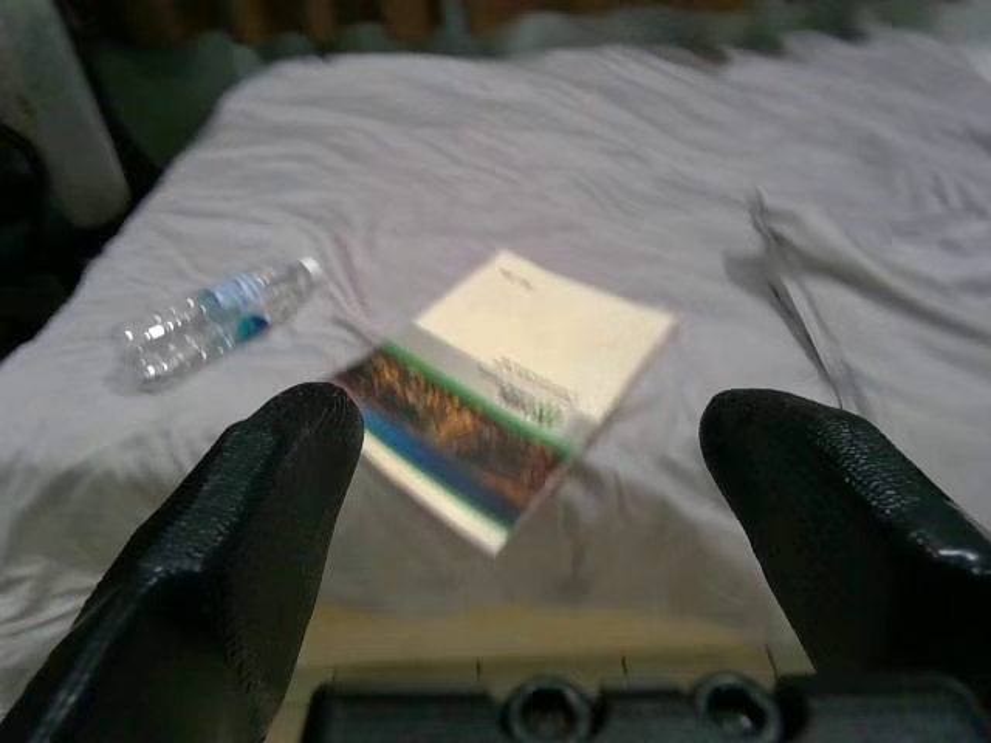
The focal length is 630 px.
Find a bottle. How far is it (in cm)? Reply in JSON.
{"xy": [163, 347], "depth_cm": 56.7}
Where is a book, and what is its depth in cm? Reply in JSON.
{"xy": [480, 403], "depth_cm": 53.2}
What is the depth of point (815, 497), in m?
0.07
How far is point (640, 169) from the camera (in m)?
0.87
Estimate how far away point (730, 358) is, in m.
0.56
